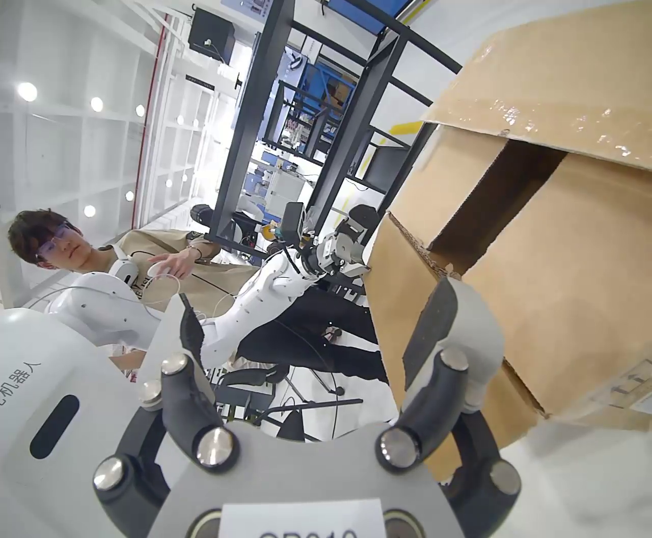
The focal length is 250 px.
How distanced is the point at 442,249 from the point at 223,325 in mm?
539

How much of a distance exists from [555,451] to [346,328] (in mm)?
852

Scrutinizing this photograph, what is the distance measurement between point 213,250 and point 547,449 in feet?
3.116

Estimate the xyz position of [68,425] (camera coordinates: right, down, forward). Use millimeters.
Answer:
(-265, 168, 239)

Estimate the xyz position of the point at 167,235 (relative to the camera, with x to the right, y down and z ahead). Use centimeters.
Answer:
(-55.9, -11.2, 90.3)

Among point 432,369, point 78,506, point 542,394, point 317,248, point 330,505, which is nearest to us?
point 330,505

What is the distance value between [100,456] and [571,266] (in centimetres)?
45.6

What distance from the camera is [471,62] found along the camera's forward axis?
27.0 centimetres

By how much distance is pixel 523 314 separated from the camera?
0.515 ft

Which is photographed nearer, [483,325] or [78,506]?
[483,325]

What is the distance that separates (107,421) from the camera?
0.272 metres

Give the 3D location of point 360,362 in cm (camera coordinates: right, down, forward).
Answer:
(17.9, 41.1, 104.1)

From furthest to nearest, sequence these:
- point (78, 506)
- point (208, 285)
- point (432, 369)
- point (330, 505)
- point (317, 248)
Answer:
point (208, 285), point (317, 248), point (78, 506), point (432, 369), point (330, 505)

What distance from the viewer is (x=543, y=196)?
16.8 centimetres

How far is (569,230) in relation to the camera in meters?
0.146

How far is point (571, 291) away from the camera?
0.441 ft

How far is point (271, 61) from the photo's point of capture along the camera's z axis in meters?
0.693

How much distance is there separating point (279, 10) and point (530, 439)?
94.4cm

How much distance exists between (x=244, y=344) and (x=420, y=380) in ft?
2.836

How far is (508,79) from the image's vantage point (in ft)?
0.672

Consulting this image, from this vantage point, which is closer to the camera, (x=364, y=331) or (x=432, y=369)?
(x=432, y=369)

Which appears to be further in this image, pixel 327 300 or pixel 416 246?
pixel 327 300

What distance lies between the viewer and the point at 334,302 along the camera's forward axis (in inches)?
40.02
